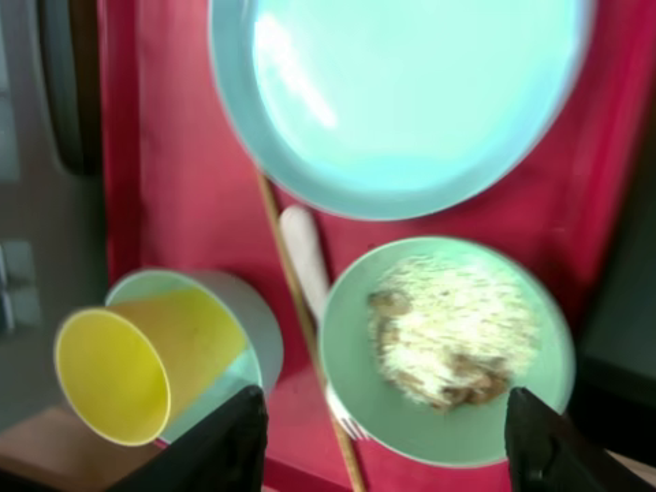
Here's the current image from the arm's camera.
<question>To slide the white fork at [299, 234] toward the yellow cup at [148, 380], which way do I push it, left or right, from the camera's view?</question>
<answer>left</answer>
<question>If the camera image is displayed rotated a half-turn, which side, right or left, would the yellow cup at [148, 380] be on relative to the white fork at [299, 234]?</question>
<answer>right</answer>
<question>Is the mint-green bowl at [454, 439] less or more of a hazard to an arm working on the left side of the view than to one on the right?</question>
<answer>less</answer>
